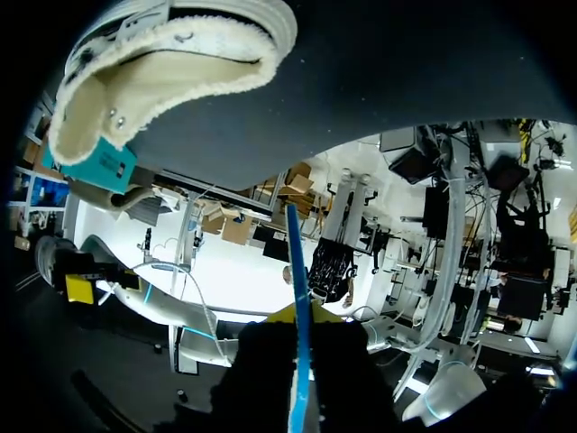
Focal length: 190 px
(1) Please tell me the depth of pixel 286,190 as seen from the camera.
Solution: Pixel 286,190 sits 215 centimeters from the camera.
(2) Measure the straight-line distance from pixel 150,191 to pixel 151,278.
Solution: The distance of pixel 150,191 from pixel 151,278 is about 162 centimeters.
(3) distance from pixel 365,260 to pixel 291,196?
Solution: From pixel 365,260 to pixel 291,196 it is 210 centimeters.
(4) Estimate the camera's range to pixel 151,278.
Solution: Looking through the camera, pixel 151,278 is about 243 centimeters away.
